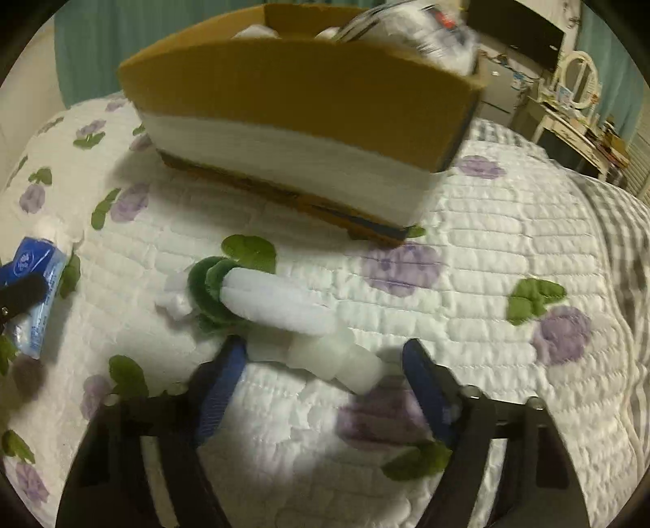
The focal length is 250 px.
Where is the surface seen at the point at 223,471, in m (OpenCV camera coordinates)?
(-0.046, 0.092, 0.081)

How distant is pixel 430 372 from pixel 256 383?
79 millimetres

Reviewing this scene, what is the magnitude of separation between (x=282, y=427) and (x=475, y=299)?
0.120 meters

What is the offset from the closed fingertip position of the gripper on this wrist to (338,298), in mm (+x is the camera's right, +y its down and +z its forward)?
(6, -23, 2)

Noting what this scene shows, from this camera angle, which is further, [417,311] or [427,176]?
[417,311]

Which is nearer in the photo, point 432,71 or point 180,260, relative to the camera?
point 432,71

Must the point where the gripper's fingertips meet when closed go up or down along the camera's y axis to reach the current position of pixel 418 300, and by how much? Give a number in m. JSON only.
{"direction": "up", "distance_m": 0.022}

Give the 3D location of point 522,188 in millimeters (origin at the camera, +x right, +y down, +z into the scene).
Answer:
(156, -67, 143)

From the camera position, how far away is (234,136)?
0.355 feet

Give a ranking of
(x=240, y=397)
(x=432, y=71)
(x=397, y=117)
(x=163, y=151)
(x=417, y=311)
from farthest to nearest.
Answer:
(x=163, y=151) → (x=417, y=311) → (x=240, y=397) → (x=397, y=117) → (x=432, y=71)

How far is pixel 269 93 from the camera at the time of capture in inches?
3.11

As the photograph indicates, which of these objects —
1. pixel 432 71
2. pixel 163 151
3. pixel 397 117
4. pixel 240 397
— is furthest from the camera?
pixel 163 151

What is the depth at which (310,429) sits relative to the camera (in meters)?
0.098

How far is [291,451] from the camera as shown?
0.090 metres

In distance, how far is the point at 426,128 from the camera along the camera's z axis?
70 millimetres

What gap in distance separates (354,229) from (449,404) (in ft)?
0.353

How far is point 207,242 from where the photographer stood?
14.4cm

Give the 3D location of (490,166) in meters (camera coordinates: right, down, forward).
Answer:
(0.141, -0.090, 0.164)

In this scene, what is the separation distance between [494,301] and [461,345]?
3.3 cm

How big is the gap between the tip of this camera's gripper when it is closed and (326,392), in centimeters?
2.9

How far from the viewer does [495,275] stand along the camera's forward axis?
0.405 feet

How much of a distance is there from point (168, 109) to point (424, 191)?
0.146 metres

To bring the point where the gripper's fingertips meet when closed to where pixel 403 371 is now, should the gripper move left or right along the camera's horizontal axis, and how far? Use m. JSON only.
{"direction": "right", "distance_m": 0.037}

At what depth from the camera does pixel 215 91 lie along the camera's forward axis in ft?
0.274

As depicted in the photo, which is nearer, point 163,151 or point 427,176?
point 427,176

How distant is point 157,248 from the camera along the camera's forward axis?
14.1 centimetres

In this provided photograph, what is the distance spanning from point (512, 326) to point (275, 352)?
0.126 metres
